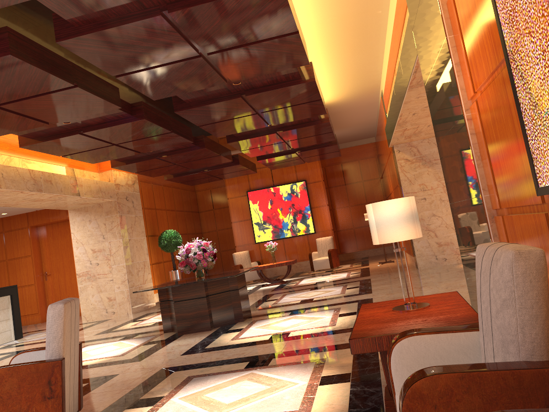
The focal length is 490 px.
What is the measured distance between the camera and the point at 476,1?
9.38 ft

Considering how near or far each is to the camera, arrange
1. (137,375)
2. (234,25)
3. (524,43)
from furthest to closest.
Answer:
(137,375) → (234,25) → (524,43)

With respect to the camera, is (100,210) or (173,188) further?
(173,188)

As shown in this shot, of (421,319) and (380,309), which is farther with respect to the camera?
(380,309)

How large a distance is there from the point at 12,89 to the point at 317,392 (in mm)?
4533

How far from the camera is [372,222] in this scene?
3.33 m

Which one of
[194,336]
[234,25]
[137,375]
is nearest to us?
[234,25]

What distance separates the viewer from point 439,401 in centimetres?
169

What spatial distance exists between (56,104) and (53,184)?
12.4ft

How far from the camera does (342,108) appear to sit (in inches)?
496

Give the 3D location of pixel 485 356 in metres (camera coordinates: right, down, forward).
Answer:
(0.88, 0.63, 2.08)

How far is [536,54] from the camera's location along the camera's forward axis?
205 cm

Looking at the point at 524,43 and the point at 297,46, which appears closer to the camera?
the point at 524,43

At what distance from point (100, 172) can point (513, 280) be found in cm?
1144

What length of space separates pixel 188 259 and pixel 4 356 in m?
3.63

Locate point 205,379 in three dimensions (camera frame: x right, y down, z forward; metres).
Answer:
(-0.63, 1.58, 4.55)

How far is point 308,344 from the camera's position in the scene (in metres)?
5.23

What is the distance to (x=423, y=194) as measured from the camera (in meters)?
10.6

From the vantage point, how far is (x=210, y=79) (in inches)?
243

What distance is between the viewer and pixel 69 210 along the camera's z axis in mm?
12056

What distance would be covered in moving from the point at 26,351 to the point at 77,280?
8.38 meters

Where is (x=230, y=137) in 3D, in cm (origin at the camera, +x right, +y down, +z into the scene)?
(-92, -142, 1017)

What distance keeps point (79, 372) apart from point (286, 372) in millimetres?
1725
